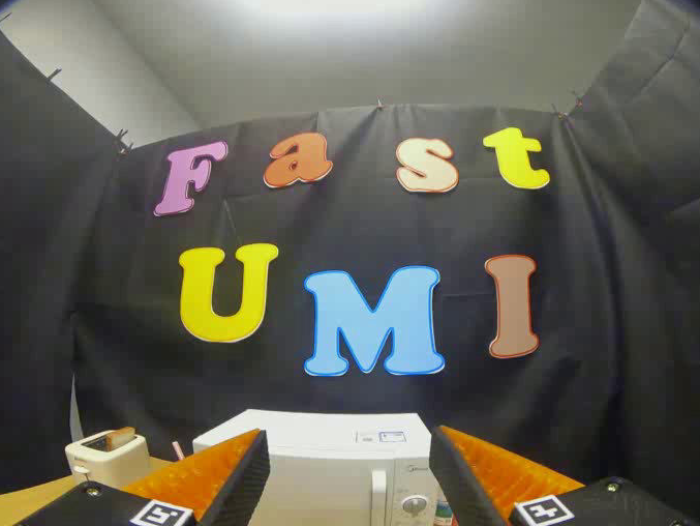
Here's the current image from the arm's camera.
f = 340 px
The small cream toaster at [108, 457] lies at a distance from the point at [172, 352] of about 430 millimetres.
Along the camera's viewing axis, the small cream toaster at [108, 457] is 404 millimetres out.
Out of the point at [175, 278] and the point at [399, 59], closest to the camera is the point at [175, 278].
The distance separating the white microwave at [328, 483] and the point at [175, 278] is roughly 766 millimetres.
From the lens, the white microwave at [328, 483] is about 387 millimetres away.
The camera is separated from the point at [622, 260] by 719 millimetres.
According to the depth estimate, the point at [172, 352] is 814 millimetres from the camera.
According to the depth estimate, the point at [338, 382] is 765 millimetres from the camera.
